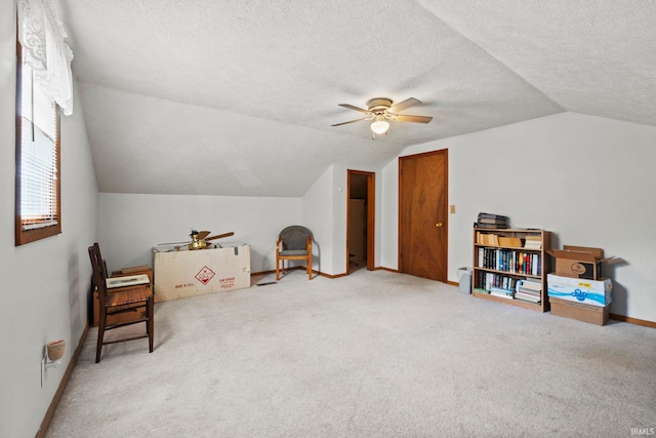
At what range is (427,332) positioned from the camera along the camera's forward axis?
2.91 m

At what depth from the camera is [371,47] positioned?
6.89 ft

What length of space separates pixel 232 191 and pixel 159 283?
175 cm

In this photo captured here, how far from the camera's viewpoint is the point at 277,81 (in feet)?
8.70

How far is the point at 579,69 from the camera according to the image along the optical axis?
6.93ft

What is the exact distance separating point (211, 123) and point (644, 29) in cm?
348

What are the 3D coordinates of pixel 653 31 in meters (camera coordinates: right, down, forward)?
(1.53, -0.88, 1.47)

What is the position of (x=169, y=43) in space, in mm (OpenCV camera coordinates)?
(-1033, -1143, 2033)

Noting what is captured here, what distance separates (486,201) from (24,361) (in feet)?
15.5

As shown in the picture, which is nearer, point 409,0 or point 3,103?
point 3,103

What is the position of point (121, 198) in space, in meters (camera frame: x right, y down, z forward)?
(-2.81, -0.28, 4.24)

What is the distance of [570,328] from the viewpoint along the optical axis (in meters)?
3.03

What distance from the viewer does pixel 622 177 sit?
127 inches

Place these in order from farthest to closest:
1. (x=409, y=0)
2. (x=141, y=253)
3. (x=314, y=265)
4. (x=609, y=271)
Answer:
1. (x=314, y=265)
2. (x=141, y=253)
3. (x=609, y=271)
4. (x=409, y=0)

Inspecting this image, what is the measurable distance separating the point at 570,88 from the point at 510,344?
2.19 m

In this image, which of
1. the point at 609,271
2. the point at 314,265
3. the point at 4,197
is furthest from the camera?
the point at 314,265

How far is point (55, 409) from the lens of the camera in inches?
71.1

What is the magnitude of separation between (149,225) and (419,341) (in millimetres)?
3870

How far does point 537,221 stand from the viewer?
3865 millimetres

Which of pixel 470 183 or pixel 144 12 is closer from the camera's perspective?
pixel 144 12

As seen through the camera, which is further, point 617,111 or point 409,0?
point 617,111

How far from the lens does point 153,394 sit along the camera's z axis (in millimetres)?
1977

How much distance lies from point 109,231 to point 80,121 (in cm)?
178
